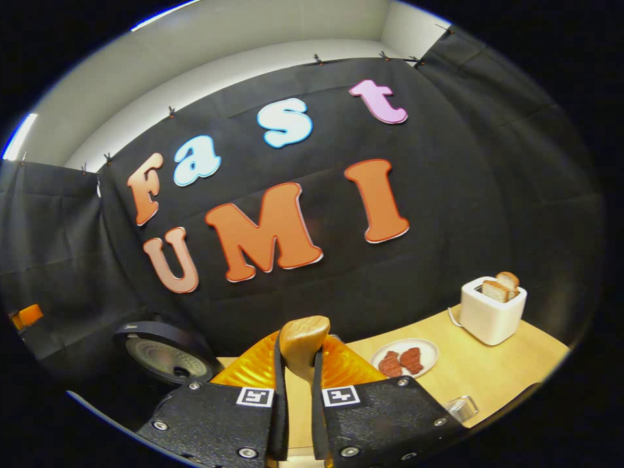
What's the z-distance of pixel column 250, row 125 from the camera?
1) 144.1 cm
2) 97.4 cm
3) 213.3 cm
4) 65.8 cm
4
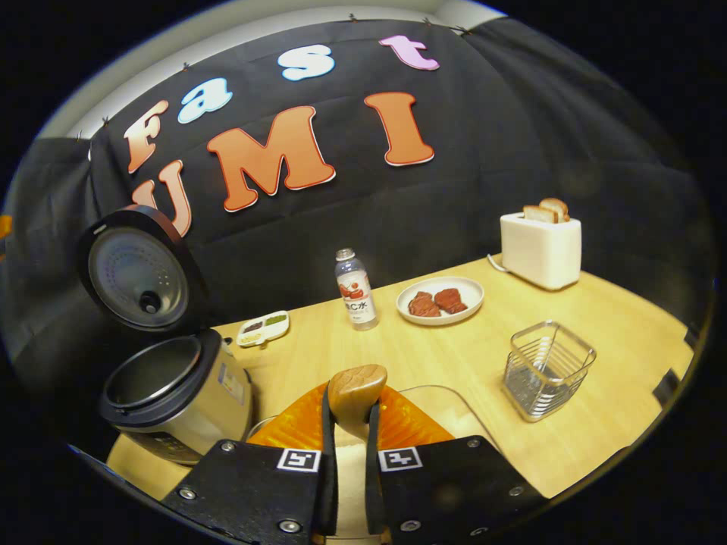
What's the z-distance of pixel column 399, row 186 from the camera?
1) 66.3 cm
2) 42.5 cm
1
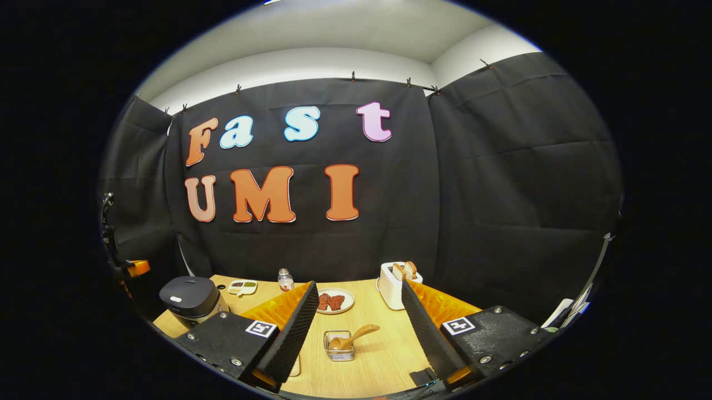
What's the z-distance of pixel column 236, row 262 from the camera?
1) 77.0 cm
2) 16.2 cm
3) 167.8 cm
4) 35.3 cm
1
